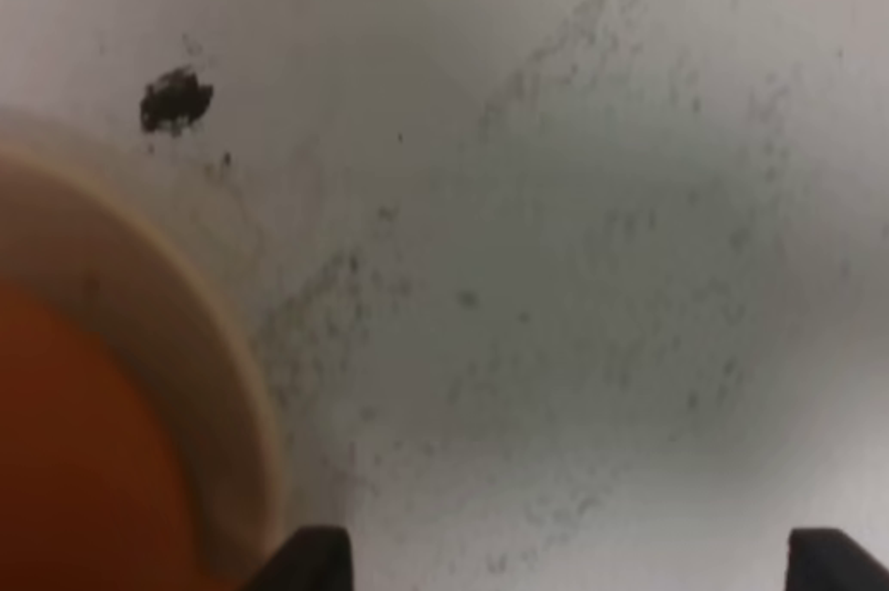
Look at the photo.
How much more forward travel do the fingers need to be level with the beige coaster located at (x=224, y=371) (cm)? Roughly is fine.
The beige coaster located at (x=224, y=371): 6 cm.
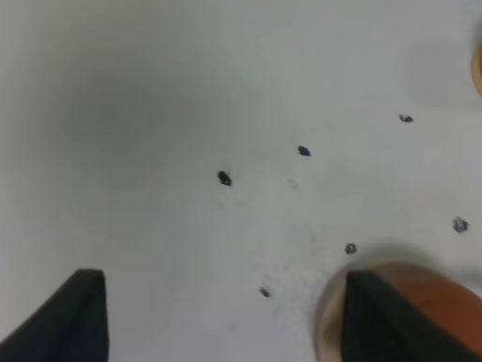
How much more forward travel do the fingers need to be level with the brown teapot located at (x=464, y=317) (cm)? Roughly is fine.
The brown teapot located at (x=464, y=317): 16 cm.
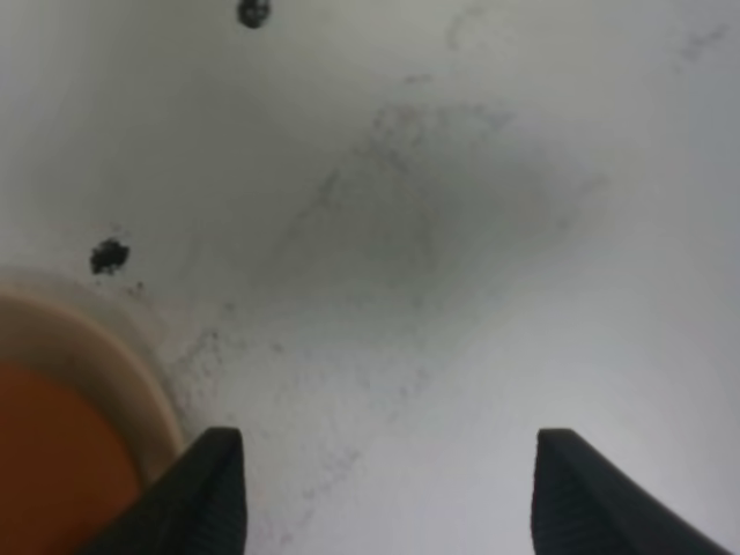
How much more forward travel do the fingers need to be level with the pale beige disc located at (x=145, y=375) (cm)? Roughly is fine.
The pale beige disc located at (x=145, y=375): 8 cm.
